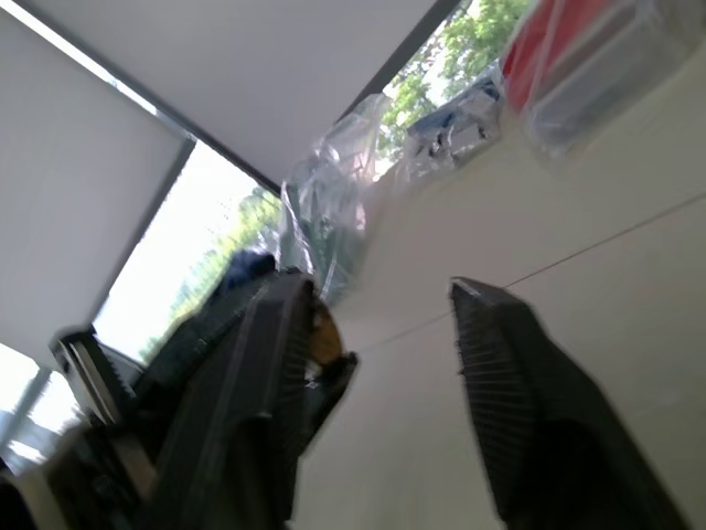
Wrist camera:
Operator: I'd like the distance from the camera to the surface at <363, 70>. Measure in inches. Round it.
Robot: 30 inches
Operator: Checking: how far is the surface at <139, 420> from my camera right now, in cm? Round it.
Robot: 12 centimetres
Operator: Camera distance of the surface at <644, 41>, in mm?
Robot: 257 millimetres
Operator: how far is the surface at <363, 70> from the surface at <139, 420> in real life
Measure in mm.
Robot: 741 millimetres
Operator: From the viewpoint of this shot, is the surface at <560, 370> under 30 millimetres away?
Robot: no
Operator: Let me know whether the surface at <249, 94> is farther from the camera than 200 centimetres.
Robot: no
